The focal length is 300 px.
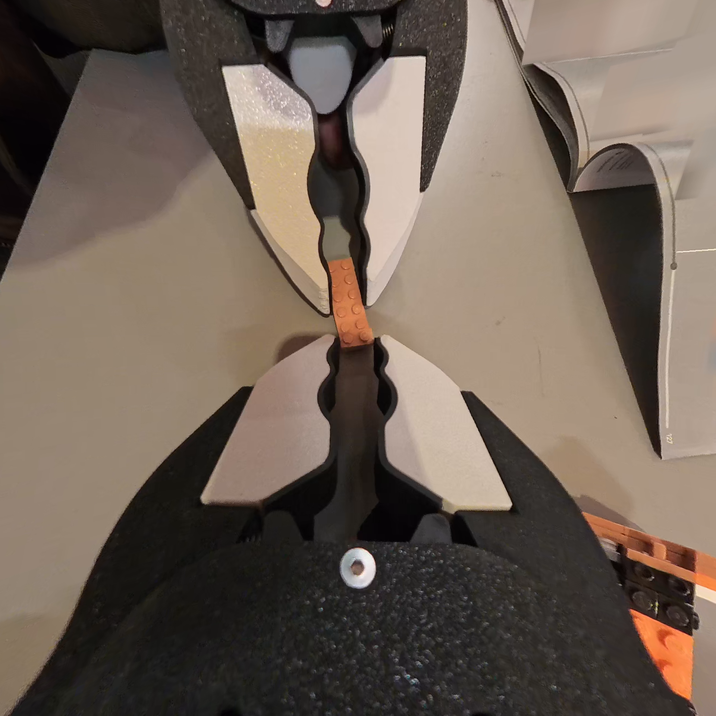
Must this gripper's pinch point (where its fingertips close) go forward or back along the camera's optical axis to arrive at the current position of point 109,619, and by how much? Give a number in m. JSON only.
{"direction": "back", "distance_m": 0.098}

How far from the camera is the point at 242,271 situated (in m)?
0.168

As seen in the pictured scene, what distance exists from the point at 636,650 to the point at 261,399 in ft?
0.294

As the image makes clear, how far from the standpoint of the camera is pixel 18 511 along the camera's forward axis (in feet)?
0.444

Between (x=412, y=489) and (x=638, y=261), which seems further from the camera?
(x=638, y=261)

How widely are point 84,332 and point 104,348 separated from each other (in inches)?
0.60

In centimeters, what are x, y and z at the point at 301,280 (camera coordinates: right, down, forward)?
(-2.6, -3.5, 13.7)

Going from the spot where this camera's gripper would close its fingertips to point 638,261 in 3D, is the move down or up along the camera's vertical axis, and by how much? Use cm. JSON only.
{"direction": "up", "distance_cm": 4.8}

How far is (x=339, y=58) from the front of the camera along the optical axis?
0.111m

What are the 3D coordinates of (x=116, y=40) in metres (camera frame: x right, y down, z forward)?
(-0.164, -0.216, 0.205)

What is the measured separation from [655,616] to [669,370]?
0.343 ft

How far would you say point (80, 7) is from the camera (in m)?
0.189

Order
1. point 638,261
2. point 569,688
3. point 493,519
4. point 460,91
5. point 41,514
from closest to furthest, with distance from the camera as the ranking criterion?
point 569,688 < point 493,519 < point 41,514 < point 638,261 < point 460,91

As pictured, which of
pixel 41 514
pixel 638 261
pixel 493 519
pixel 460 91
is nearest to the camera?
pixel 493 519

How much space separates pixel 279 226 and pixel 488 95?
19.3cm

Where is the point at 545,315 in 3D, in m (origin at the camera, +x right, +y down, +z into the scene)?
(0.103, -0.023, 0.165)

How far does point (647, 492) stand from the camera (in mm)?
143

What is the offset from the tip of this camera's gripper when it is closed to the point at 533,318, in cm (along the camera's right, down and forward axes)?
(9.6, -1.3, 2.0)

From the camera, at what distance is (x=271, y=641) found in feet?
0.138

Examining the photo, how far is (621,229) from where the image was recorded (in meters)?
0.180

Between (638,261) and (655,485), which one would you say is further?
(638,261)

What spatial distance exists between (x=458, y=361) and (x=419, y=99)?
0.111m

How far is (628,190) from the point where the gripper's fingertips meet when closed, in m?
0.199

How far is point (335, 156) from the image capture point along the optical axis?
6.09 inches

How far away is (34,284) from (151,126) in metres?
0.120

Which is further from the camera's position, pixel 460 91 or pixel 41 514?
pixel 460 91

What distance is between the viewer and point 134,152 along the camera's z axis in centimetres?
18.6
